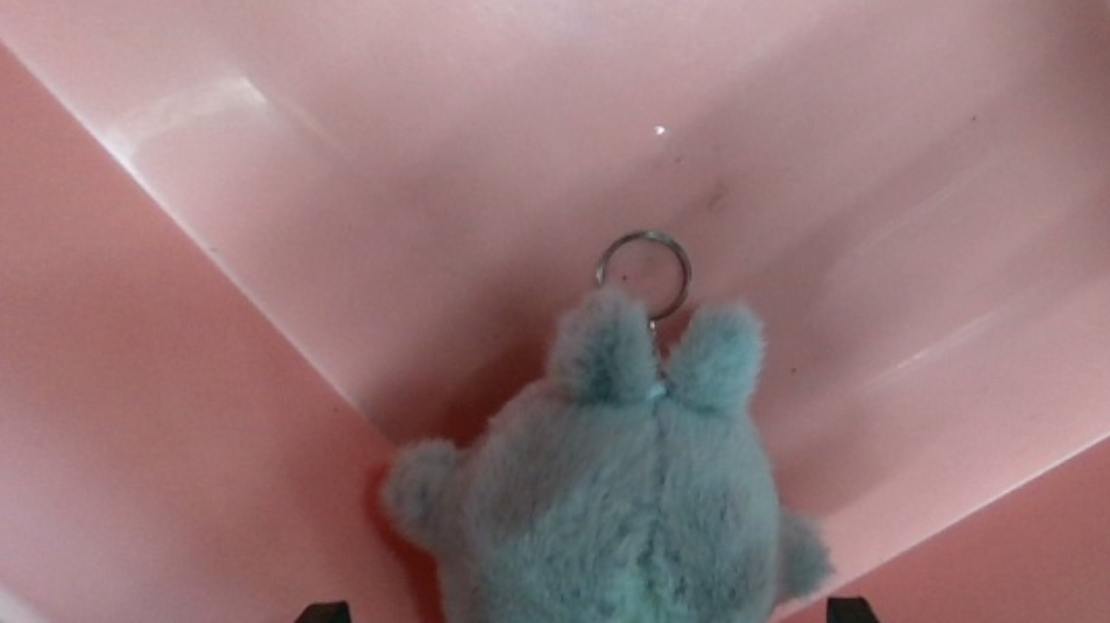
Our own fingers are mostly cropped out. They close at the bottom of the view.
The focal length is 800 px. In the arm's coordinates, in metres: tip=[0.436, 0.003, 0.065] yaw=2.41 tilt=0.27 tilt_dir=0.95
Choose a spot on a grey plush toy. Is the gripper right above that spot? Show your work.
Grey plush toy: pixel (611, 537)
Going straight down, the gripper lands at: (589, 609)
Offset right in the image: about 0.005 m
Offset up in the image: about 0.012 m
Image right, in the arm's axes = (cos(yaw), sin(yaw)) = (cos(2.41), sin(2.41)) = (-0.744, 0.668)
Image up, in the arm's axes = (-sin(yaw), cos(yaw)) = (-0.668, -0.744)
Move = offset right * image right + offset up * image up = 0.005 * (-0.744, 0.668) + 0.012 * (-0.668, -0.744) = (-0.012, -0.006) m
New position = tip + move = (0.436, 0.003) + (-0.012, -0.006) = (0.424, -0.003) m
Length of the move = sqrt((-0.012)^2 + (-0.006)^2) = 0.013 m
Lined up (within 0.02 m)? 0.013 < 0.02, so yes
